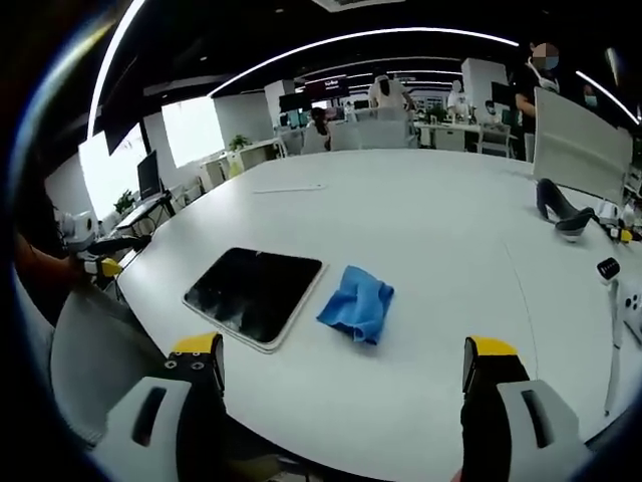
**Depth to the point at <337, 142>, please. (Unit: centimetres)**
Around 117.8 cm.

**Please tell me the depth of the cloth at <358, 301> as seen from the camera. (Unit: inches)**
8.8 in, roughly.

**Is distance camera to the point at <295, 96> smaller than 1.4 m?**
No.

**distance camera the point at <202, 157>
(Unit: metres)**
About 4.167 m from the camera.

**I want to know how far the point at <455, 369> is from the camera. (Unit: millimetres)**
About 157 mm.

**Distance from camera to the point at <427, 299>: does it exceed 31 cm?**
No.

